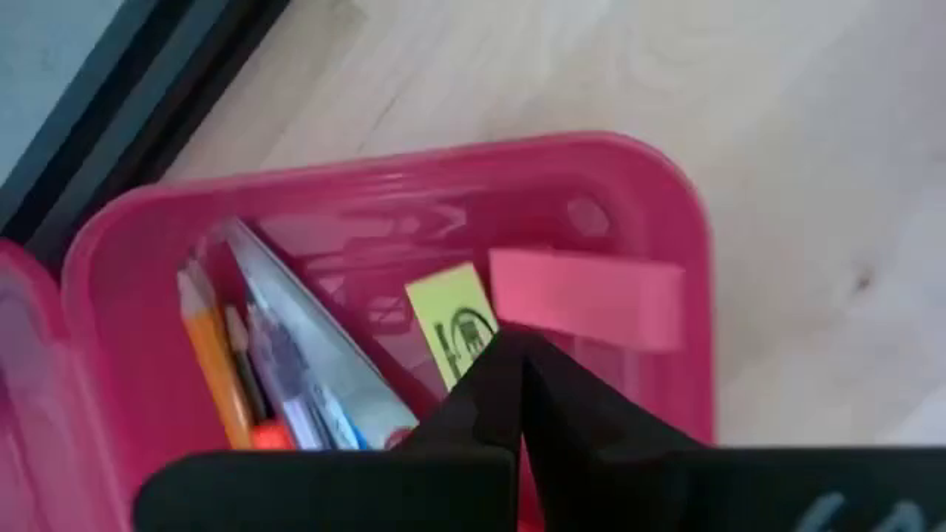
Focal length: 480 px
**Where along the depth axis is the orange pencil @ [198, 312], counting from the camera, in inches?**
Around 5.0in.

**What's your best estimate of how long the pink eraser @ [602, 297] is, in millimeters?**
46mm or so.

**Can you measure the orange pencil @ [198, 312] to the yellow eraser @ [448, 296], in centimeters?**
approx 6.6cm

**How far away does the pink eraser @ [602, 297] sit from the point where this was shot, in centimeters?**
Depth: 10.7cm.

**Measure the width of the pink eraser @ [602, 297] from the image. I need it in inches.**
Probably around 0.7in.

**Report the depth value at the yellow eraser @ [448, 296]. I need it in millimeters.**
Approximately 128mm.

